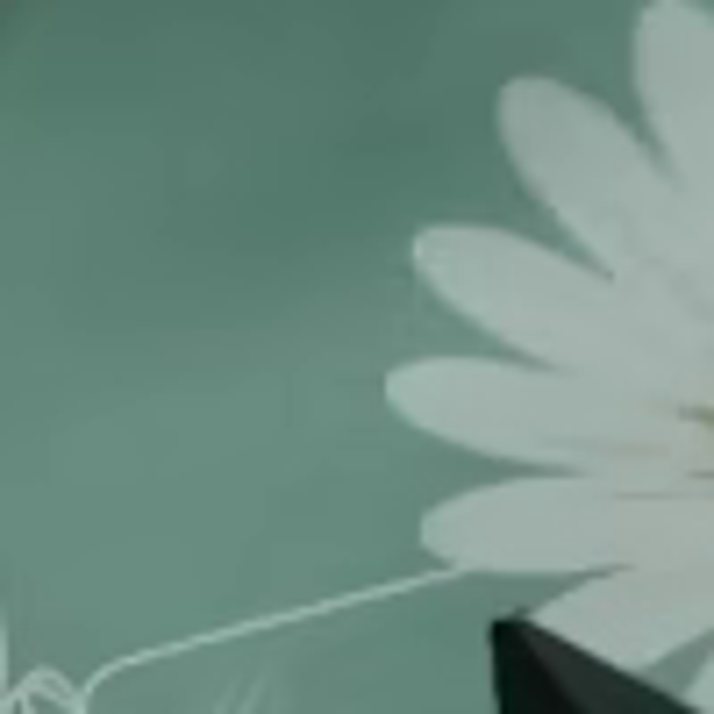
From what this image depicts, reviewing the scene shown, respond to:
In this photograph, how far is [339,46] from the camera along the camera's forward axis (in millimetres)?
205

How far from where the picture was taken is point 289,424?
22.3 centimetres

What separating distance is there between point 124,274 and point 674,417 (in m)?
0.075

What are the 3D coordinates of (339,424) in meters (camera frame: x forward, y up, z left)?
(0.220, -0.009, 0.002)

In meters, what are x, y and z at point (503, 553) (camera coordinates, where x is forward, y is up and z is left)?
(0.218, -0.026, -0.019)

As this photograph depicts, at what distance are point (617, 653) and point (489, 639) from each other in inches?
0.66

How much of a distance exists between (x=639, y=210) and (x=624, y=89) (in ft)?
0.048

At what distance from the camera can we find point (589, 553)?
21.5 cm

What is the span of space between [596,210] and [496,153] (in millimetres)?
14

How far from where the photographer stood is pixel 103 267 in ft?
0.741

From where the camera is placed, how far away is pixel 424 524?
0.724 ft

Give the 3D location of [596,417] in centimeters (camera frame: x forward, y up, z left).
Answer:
(20.8, -0.8, -2.9)

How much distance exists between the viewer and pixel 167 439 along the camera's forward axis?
0.231 meters

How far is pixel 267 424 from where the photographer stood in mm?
224

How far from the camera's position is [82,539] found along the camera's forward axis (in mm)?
241

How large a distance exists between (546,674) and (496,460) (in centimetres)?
4.0

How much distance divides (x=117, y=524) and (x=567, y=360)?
0.073m

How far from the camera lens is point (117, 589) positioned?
242 mm
